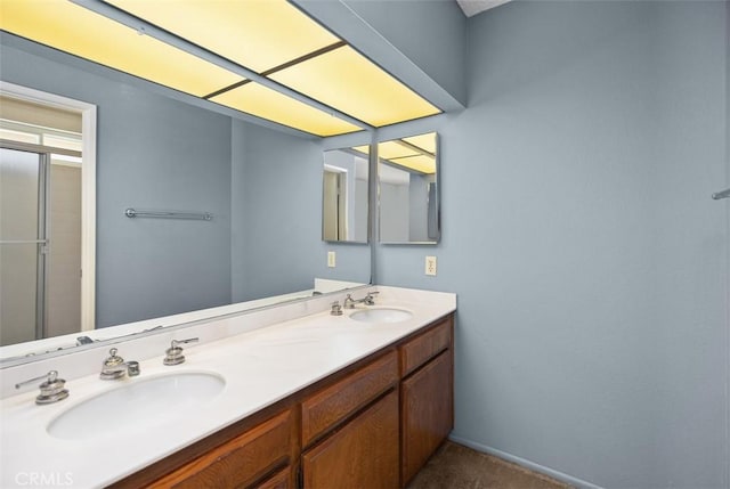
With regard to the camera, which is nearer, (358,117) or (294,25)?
(294,25)

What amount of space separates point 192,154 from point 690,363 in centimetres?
226

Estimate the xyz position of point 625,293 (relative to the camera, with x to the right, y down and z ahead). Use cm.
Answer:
(124, 23, 153)

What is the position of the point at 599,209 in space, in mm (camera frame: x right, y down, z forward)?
(1153, -174, 1585)

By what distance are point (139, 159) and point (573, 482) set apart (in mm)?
2438

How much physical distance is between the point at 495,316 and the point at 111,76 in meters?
2.05

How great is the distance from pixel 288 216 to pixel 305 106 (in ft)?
2.01

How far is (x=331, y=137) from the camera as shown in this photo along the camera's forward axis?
2084 millimetres

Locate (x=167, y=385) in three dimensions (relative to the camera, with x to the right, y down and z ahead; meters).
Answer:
(-0.64, 0.46, 1.04)

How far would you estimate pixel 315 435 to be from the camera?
1040mm

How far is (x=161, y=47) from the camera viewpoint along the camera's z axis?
1174 mm

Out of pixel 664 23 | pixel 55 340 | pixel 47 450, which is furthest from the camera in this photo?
pixel 664 23

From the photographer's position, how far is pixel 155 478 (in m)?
0.66

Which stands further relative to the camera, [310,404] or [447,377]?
[447,377]

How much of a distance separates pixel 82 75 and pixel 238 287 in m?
0.89

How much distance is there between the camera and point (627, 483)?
1530mm

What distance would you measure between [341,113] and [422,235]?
0.91m

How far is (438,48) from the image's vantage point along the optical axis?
164cm

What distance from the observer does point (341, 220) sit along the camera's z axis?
2088 mm

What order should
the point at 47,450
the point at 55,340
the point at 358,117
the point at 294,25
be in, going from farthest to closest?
the point at 358,117 → the point at 294,25 → the point at 55,340 → the point at 47,450

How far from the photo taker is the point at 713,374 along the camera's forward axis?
134 centimetres

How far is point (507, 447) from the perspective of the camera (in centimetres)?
184
